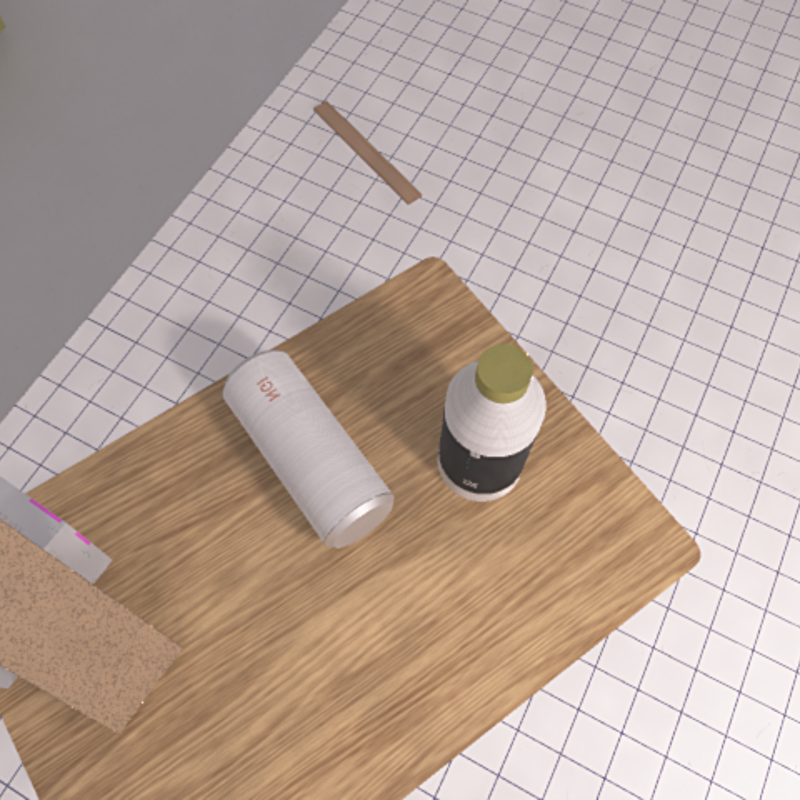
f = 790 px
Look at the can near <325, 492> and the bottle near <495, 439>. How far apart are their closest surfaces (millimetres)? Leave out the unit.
40
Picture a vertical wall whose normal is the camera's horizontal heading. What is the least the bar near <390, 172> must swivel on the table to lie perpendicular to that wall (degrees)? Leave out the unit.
39
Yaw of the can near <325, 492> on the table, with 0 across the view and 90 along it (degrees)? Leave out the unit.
54
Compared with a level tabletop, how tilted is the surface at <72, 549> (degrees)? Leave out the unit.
90
